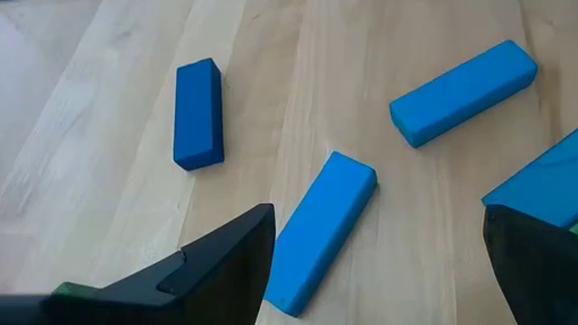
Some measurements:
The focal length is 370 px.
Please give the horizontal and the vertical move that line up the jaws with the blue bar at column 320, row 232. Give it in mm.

21 mm left and 31 mm down in the gripper's own frame.

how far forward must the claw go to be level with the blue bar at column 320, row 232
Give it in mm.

Approx. 50 mm.

